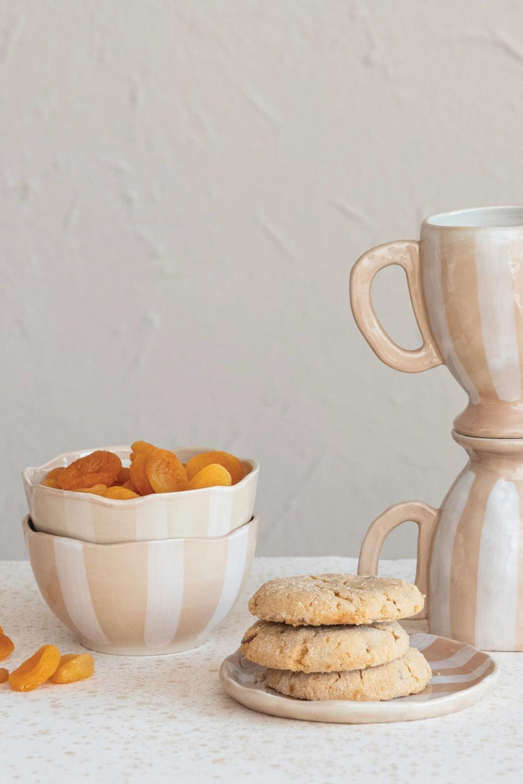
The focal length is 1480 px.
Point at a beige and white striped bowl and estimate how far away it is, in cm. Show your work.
Pixel: (140, 509)
Opposite edges: (29, 507), (253, 507)
Size in pixels = 253 - 29 = 224 px
Actual size ~ 12.1 cm
Depth = focal length * actual size / size in pixels = 1480 * 12.1 / 224 = 79.9 cm
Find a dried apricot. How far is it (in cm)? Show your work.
Pixel: (91, 470)
Opposite edges: (58, 482), (120, 460)
Size in pixels = sqrt((120 - 58)**2 + (482 - 460)**2) = 66 px
Actual size ~ 3.7 cm
Depth = focal length * actual size / size in pixels = 1480 * 3.7 / 66 = 83.0 cm
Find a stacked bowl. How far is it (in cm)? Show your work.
Pixel: (140, 559)
Opposite edges: (29, 556), (250, 561)
Size in pixels = sqrt((250 - 29)**2 + (561 - 556)**2) = 221 px
Actual size ~ 12.0 cm
Depth = focal length * actual size / size in pixels = 1480 * 12.0 / 221 = 80.4 cm
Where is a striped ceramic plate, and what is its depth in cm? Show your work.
Pixel: (433, 701)
Opposite edges: (231, 696), (497, 675)
Size in pixels = sqrt((497 - 231)**2 + (696 - 675)**2) = 267 px
Actual size ~ 13.2 cm
Depth = focal length * actual size / size in pixels = 1480 * 13.2 / 267 = 73.2 cm
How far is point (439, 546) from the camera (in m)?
0.846
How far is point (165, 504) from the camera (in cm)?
79.4
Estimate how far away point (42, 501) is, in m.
0.811
